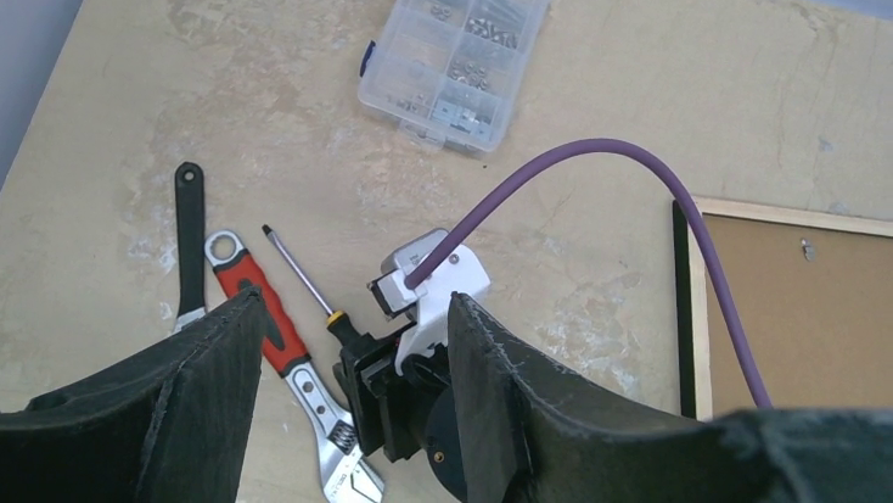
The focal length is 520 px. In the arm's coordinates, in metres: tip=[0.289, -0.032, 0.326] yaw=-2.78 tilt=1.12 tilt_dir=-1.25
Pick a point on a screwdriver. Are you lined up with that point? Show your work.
Screwdriver: pixel (340, 323)
Spot straight below the gripper: (340, 344)
Gap right in the image: about 0.000 m
Gap up in the image: about 0.016 m
Image right, in the arm's axes = (cos(yaw), sin(yaw)) = (cos(-2.78), sin(-2.78)) = (-0.935, -0.354)
Image up, in the arm's axes = (-sin(yaw), cos(yaw)) = (0.354, -0.935)
Move = gap right * image right + gap up * image up = 0.000 * (-0.935, -0.354) + 0.016 * (0.354, -0.935) = (0.006, -0.015) m
Target = tip + move = (0.289, -0.032) + (0.006, -0.015) = (0.295, -0.047) m
Length of the move = sqrt(0.006^2 + (-0.015)^2) = 0.016 m
Lined up (within 0.02 m)? 0.016 < 0.02, so yes
